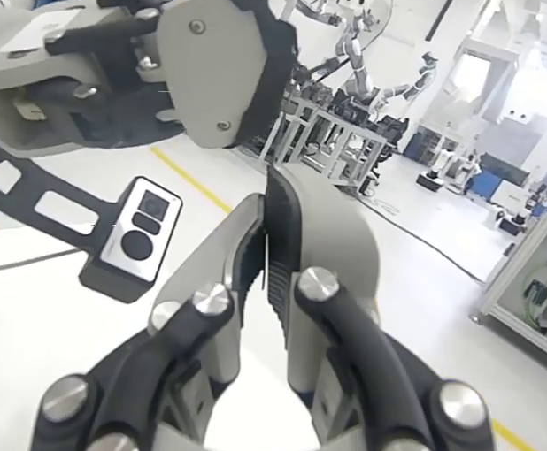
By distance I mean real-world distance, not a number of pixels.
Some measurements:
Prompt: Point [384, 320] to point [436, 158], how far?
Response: 4.94 meters

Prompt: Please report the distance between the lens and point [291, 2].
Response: 3.83 meters

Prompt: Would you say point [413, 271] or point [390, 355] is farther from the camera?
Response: Point [413, 271]

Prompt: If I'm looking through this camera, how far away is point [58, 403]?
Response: 0.07 meters

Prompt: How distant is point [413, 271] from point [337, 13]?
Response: 2.73 meters

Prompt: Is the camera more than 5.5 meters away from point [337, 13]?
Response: No

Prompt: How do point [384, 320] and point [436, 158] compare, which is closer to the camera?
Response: Point [384, 320]

